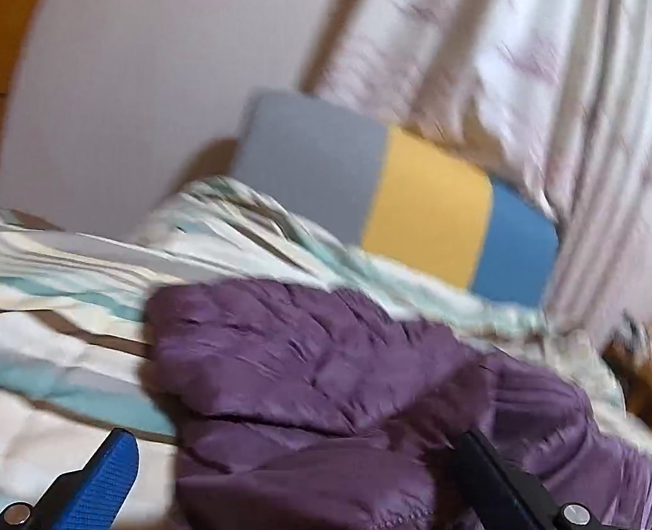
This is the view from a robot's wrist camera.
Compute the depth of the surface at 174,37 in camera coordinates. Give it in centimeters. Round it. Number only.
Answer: 110
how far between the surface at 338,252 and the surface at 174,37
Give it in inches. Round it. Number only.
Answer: 37
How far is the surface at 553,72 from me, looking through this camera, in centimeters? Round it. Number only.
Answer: 110
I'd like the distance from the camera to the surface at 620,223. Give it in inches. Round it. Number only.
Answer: 52
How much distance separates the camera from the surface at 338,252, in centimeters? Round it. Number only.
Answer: 97
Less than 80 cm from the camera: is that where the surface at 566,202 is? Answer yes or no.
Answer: No.
